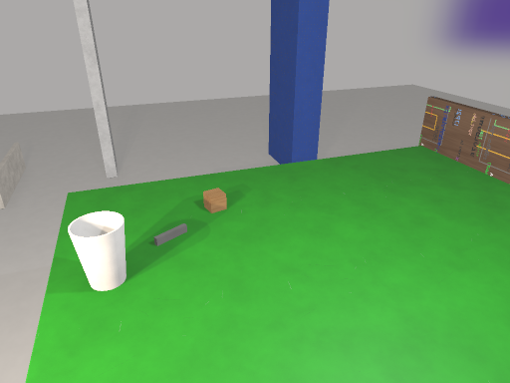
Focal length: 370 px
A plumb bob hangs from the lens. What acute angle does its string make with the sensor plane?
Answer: 26°
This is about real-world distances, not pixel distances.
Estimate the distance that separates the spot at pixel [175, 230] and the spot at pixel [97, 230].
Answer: 0.149 m
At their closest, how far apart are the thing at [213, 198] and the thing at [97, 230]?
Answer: 0.222 m
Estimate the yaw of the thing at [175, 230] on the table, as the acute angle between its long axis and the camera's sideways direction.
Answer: 47°
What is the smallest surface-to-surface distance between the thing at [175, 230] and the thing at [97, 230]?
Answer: 0.079 m
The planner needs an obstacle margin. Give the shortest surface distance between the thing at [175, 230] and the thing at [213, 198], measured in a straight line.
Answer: 0.079 m
